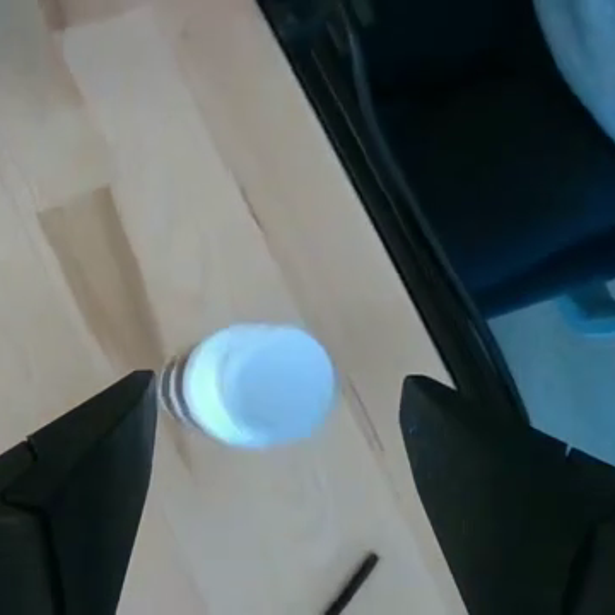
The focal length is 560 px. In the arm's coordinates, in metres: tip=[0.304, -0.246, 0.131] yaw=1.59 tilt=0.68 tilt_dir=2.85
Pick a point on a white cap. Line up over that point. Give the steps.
White cap: at (260, 373)
Going straight down, the gripper lands at: (258, 418)
Offset right in the picture ≈ 0.000 m
Offset up in the picture ≈ 0.011 m
Picture right, in the arm's axes = (cos(yaw), sin(yaw)) = (cos(1.59), sin(1.59)) = (-0.019, 1.000)
Picture up, in the arm's axes = (-sin(yaw), cos(yaw)) = (-1.000, -0.019)
Move = offset right * picture right + offset up * picture up = 0.000 * (-0.019, 1.000) + 0.011 * (-1.000, -0.019) = (-0.011, 0.000) m
Goal = tip + move = (0.304, -0.246) + (-0.011, 0.000) = (0.293, -0.246) m
Distance to move = sqrt((-0.011)^2 + 0.000^2) = 0.011 m
Lined up before the move (within 0.02 m)? 0.011 < 0.02, so yes
